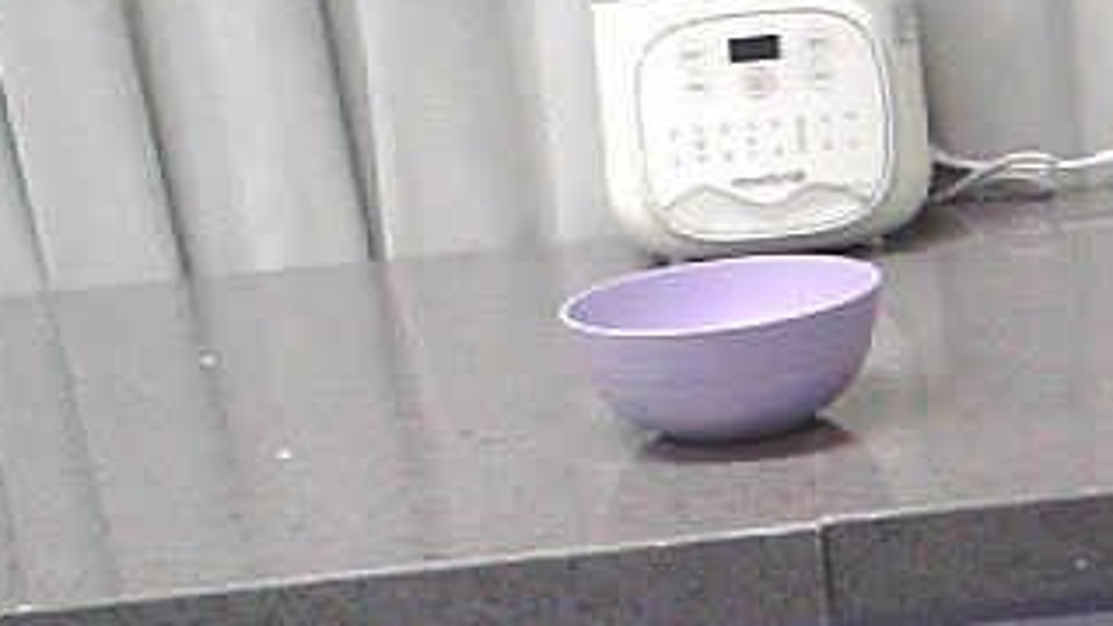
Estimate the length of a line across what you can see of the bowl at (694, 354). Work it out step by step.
Real size ≈ 11.5 cm
Endpoints: (586, 369), (873, 331)
Size in pixels = √((873 - 586)² + (369 - 331)²) = 290 px
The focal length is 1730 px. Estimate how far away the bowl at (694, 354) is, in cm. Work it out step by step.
Depth = focal length · real size / size in pixels = 1730 · 11.5 / 290 = 68.6 cm
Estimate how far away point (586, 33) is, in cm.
117.7
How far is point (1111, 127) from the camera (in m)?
1.216
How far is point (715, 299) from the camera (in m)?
0.777
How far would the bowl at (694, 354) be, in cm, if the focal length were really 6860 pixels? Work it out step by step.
Depth = focal length · real size / size in pixels = 6860 · 11.5 / 290 = 272.0 cm
